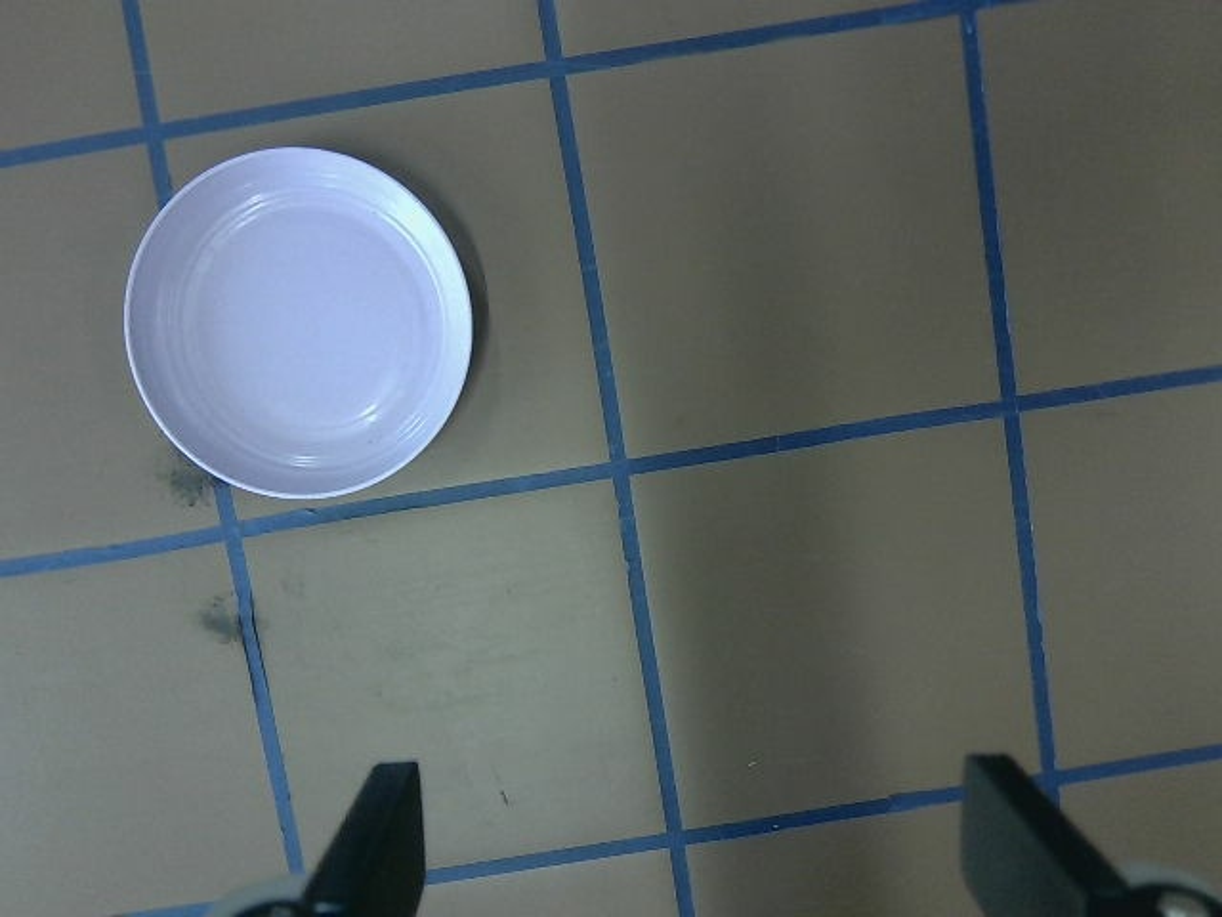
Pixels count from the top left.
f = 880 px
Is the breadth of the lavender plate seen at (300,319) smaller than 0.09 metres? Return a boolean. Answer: False
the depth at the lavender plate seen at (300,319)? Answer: 0.521 metres.
